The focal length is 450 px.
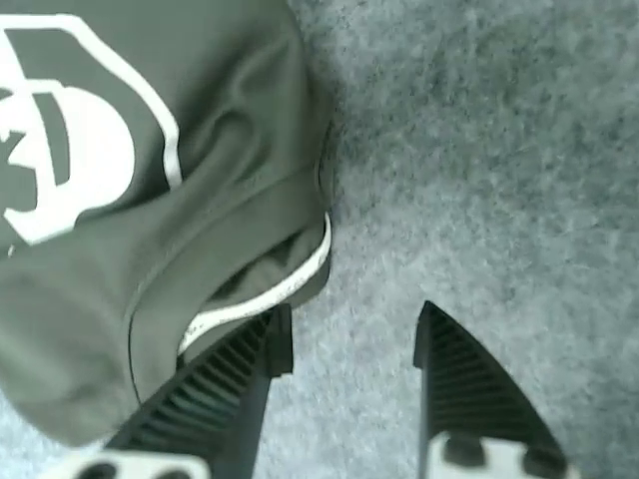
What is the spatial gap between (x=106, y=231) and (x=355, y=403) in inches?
4.85

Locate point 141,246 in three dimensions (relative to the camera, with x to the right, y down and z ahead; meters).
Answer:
(-0.059, 0.002, 0.152)

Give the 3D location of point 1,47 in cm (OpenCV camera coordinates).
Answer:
(-9.9, -6.1, 14.0)

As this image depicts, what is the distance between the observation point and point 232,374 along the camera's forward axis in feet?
0.33

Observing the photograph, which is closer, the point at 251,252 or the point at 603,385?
the point at 251,252

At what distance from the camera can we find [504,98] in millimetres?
163

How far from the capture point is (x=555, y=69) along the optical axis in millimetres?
158

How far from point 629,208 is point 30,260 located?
21.3 centimetres

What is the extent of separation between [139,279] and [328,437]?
0.11m

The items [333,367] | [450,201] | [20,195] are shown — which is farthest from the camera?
[333,367]

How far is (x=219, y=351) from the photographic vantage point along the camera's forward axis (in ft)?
0.36

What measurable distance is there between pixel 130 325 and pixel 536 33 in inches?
6.93

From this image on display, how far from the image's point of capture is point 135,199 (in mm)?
150

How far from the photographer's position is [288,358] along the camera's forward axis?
12.3 cm

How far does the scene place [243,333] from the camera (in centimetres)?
11.7

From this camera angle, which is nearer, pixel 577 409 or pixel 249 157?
pixel 249 157

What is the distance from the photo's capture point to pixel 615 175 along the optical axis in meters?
0.16

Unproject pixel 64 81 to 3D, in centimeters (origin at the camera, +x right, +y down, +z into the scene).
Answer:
(-7.8, -4.9, 14.0)

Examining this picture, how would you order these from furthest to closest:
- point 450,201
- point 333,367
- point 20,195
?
point 333,367
point 450,201
point 20,195

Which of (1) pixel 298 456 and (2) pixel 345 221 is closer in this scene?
(2) pixel 345 221

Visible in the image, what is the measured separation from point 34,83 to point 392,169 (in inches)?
4.87

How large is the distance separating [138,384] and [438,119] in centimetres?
15.1

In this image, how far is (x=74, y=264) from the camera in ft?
0.50
